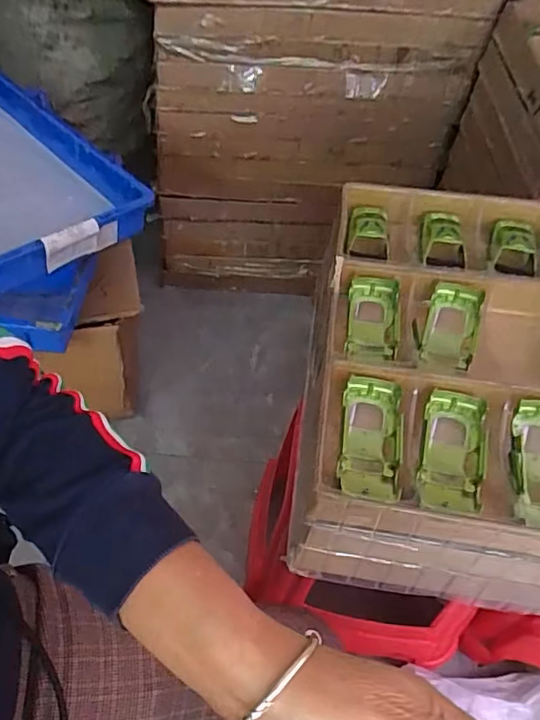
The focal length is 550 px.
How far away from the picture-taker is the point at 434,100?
128.3 cm

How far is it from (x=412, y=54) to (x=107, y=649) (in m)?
1.219

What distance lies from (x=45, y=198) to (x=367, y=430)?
2.680ft

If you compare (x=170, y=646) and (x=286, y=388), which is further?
(x=286, y=388)

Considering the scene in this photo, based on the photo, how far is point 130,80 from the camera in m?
1.434

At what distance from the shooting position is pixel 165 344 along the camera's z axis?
1.414 m

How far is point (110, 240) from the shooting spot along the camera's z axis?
95.1 centimetres

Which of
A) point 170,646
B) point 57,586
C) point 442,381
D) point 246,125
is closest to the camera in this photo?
point 170,646

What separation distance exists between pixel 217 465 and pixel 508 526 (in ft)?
2.617

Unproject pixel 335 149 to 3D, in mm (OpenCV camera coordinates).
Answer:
(129, -438, 1364)

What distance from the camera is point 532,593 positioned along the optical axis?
0.513 meters

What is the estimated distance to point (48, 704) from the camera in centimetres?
34.7

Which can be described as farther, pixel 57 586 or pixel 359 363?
pixel 359 363

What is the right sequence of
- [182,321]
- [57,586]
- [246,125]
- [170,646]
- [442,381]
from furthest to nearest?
[182,321], [246,125], [442,381], [57,586], [170,646]

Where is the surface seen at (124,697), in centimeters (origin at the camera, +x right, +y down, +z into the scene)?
(-11.8, 27.7, 38.8)

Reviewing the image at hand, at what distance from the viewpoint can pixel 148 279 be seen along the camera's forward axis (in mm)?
1538

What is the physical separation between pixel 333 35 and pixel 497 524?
105.2 cm

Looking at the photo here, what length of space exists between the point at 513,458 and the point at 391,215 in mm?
375

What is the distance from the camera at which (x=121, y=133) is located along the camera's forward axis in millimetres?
1494

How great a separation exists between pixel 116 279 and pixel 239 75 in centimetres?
48.2

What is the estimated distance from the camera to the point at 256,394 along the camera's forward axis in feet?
4.433

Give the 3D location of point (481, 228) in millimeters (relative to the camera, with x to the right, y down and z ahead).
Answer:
(255, -145, 766)

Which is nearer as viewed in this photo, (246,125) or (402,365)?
(402,365)
